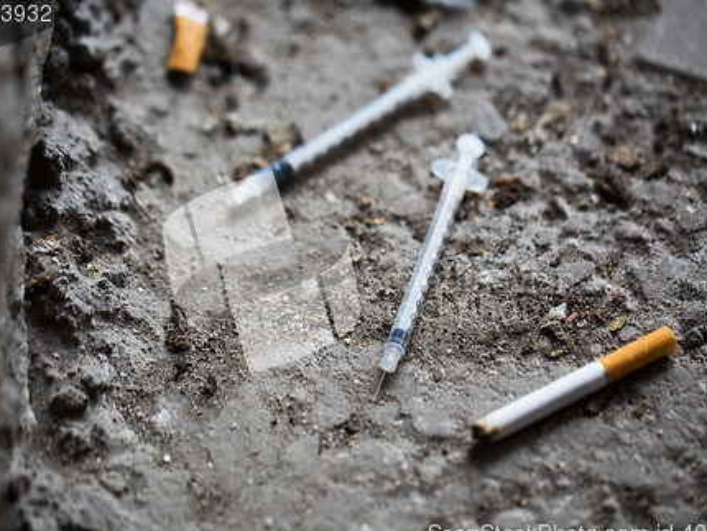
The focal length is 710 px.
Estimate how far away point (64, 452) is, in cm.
15.8
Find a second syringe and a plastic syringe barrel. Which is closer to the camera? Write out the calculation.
Second syringe: at (434, 242), depth ~ 19.6 cm
Plastic syringe barrel: at (387, 104), depth ~ 22.8 cm
Depths: 19.6 < 22.8
Answer: second syringe
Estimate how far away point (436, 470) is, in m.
0.161
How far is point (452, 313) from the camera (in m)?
0.185
